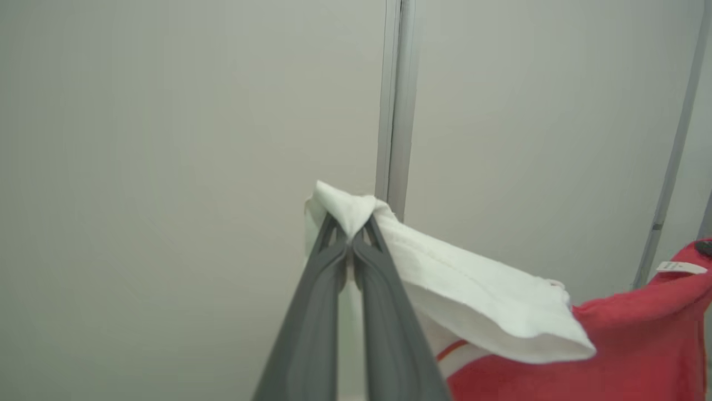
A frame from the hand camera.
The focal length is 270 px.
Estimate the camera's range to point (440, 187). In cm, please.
59.3 cm
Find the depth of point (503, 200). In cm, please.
66.3 cm
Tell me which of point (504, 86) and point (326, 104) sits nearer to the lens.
point (326, 104)
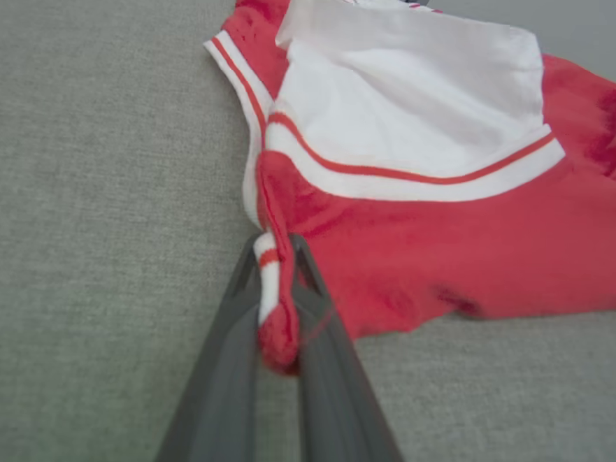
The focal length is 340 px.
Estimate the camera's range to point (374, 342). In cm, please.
11.6 cm
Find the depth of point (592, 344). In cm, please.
13.8 cm
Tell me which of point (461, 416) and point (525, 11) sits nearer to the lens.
point (461, 416)
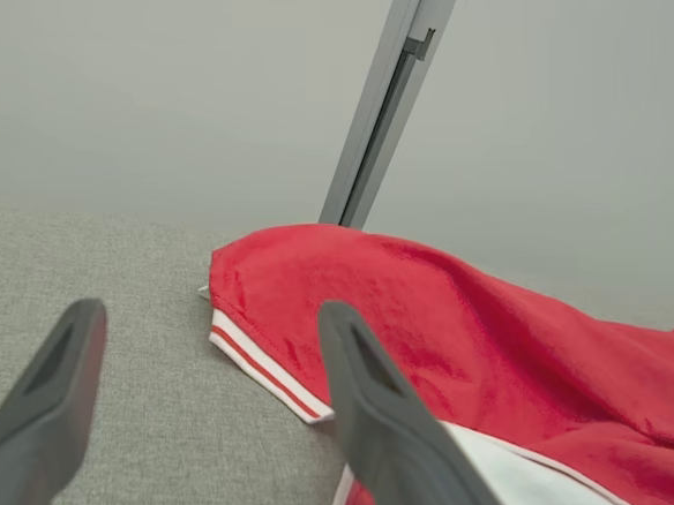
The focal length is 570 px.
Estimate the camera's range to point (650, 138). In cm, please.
81.9 cm
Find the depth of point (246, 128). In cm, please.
68.2 cm
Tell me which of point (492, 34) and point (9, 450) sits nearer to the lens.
point (9, 450)
